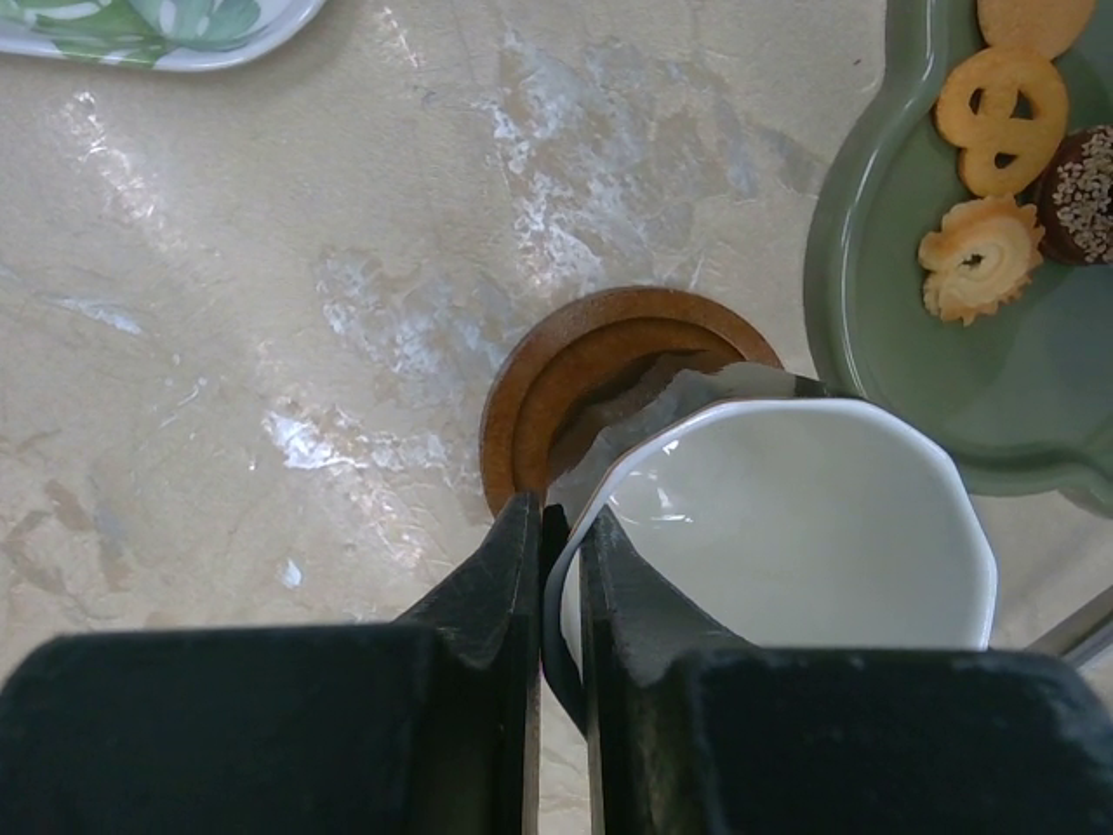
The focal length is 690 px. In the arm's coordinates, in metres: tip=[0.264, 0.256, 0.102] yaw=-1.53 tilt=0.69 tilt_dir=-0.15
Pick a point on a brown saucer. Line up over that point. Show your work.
Brown saucer: at (604, 355)
Going straight down, the gripper lands at: (530, 437)
Error right in the picture ≈ 0.024 m
Error up in the picture ≈ 0.026 m
Picture right, in the arm's axes = (cos(yaw), sin(yaw)) = (cos(-1.53), sin(-1.53)) = (0.041, -0.999)
Picture up, in the arm's axes = (-sin(yaw), cos(yaw)) = (0.999, 0.041)
Move = error right · picture right + error up · picture up = 0.024 · (0.041, -0.999) + 0.026 · (0.999, 0.041) = (0.027, -0.023) m
New position = tip + move = (0.264, 0.256) + (0.027, -0.023) = (0.291, 0.233) m
Distance to move = √(0.027² + (-0.023)²) = 0.035 m
Lined up before moving (within 0.02 m)? 0.035 ≥ 0.02, so no
